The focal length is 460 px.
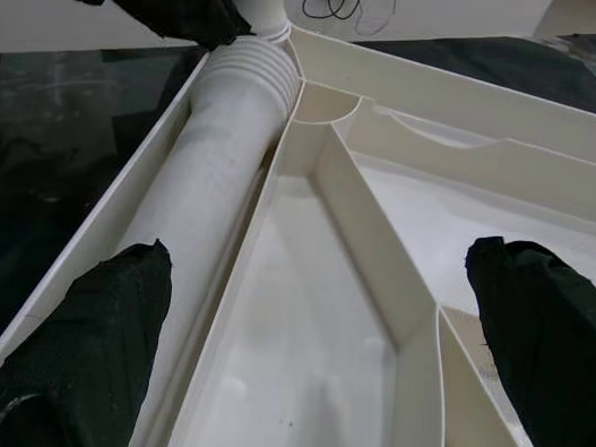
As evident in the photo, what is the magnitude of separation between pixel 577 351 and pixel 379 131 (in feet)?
0.670

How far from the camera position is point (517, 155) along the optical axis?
0.247 meters

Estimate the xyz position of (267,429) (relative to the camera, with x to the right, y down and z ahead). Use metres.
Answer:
(-0.010, 0.066, 0.148)

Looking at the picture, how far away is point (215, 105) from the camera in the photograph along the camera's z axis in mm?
208

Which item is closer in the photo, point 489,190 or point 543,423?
point 543,423

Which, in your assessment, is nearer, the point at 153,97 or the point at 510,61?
the point at 153,97

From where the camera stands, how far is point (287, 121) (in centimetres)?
22.8

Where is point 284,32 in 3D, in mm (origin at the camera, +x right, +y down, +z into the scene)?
(-8, -115, 271)

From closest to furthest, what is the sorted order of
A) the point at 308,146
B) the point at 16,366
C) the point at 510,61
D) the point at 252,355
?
the point at 16,366
the point at 252,355
the point at 308,146
the point at 510,61

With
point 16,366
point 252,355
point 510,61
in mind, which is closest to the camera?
point 16,366

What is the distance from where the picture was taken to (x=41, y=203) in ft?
0.632

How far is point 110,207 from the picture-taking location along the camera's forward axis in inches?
6.40

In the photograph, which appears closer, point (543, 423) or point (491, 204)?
point (543, 423)

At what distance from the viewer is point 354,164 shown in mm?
210

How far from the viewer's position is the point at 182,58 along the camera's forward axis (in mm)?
286

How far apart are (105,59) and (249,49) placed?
0.340 ft

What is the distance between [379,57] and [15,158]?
199 mm

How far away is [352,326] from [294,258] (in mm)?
39

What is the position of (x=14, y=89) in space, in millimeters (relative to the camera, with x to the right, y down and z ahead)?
(-153, -72, 237)

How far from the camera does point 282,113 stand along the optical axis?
0.743 feet

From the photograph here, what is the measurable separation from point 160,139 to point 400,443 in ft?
0.505

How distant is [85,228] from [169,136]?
0.076 metres

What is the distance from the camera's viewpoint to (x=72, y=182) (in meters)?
0.203
